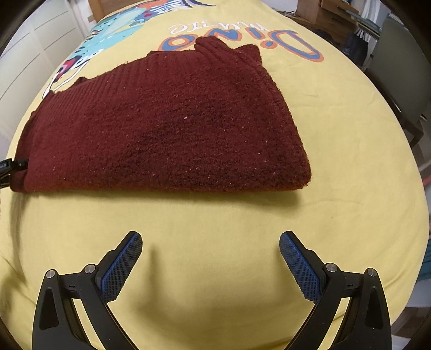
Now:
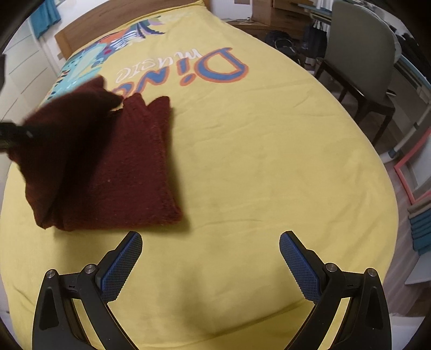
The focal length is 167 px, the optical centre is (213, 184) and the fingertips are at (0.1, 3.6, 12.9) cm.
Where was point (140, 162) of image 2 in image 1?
[241, 100]
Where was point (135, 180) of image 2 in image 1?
[233, 123]
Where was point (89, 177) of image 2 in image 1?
[145, 110]
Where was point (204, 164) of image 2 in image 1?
[310, 131]
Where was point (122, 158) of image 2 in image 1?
[209, 92]
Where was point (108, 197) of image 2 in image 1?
[182, 141]
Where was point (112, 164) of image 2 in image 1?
[191, 98]
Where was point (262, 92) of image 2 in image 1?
[343, 81]
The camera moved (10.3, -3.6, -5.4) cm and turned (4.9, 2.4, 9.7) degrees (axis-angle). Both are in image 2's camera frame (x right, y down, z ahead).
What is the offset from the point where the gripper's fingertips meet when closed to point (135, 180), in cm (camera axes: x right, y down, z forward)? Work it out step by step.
Same point in image 1: (233, 123)
Lens distortion: too large to triangulate
Estimated depth: about 19.6 cm
Right of the camera: about -9.9 cm
Down from the camera: about -0.4 cm
Offset = (right, down, depth) - fingertips = (-9.9, -0.4, 19.6) - (0.1, 3.6, 12.9) = (-10.0, -4.0, 6.7) cm
Is that point where the fingertips would close? no
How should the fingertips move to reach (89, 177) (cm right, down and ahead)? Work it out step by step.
Same point in image 1: (145, 110)
Lens distortion: too large to triangulate
Estimated depth: about 20.7 cm
Right of the camera: about -19.2 cm
Down from the camera: about -1.1 cm
Offset = (right, down, depth) - fingertips = (-19.2, -1.1, 20.7) - (0.1, 3.6, 12.9) = (-19.3, -4.7, 7.8) cm
Is that point where the fingertips would close? no
